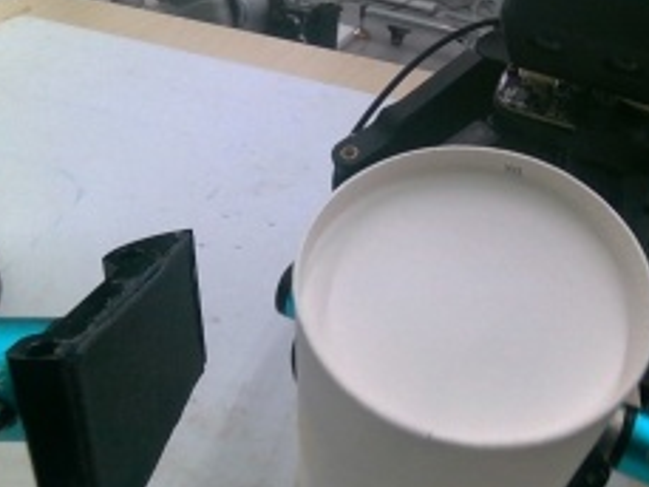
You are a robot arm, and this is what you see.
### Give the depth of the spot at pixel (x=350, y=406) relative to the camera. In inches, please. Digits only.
3.0

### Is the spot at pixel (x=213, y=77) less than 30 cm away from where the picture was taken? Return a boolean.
False

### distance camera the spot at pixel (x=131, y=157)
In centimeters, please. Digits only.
39.8

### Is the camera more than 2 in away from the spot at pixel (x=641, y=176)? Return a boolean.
True

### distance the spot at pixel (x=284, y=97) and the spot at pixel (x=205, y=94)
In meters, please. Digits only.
0.059

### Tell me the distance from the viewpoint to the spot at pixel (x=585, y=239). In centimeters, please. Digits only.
8.7

